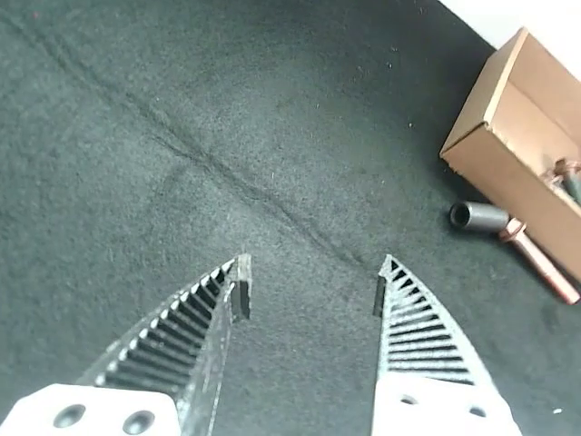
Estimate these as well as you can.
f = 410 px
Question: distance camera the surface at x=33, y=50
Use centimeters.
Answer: 19.7 centimeters

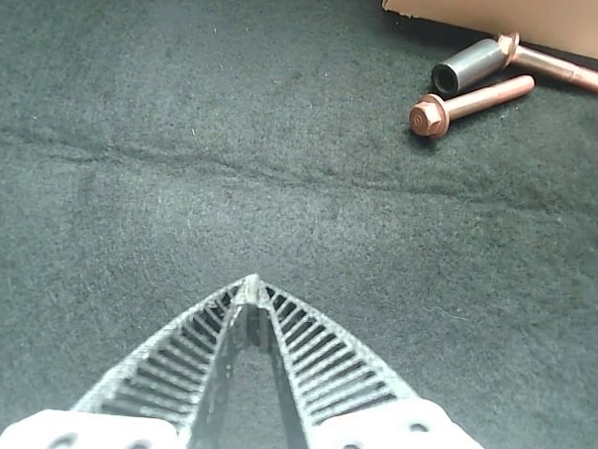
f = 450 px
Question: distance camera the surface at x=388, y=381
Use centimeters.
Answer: 9.3 centimeters

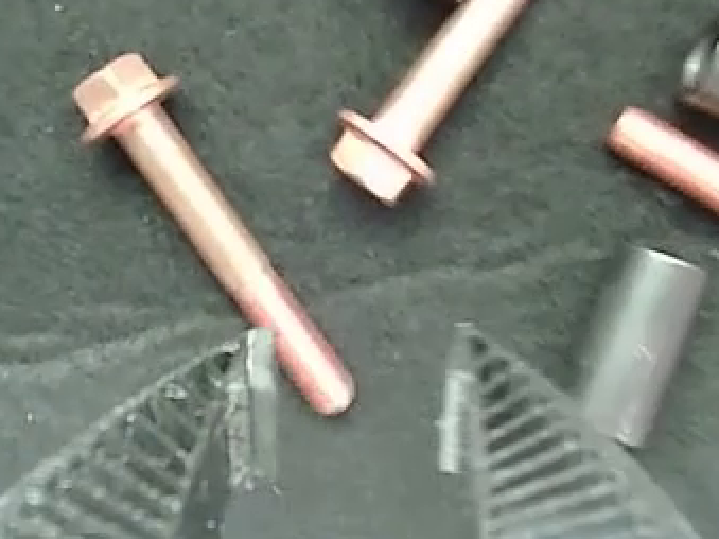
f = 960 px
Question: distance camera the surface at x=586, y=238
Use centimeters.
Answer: 17.7 centimeters

